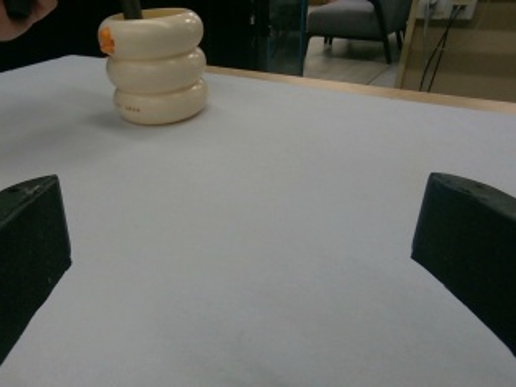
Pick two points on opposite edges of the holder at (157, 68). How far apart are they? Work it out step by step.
Physical size ≈ 9.8 cm
Edge pixels: (106, 70), (206, 62)
Size in pixels = √((206 − 106)² + (70 − 62)²) = 100 px
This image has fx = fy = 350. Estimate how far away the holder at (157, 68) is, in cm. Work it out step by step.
Distance = focal length × physical size / size in pixels = 350 × 9.8 / 100 = 34.3 cm
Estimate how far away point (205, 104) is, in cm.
37.8
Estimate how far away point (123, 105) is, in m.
0.357
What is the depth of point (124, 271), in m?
0.193
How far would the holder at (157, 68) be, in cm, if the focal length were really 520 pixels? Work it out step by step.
Distance = focal length × physical size / size in pixels = 520 × 9.8 / 100 = 51.0 cm
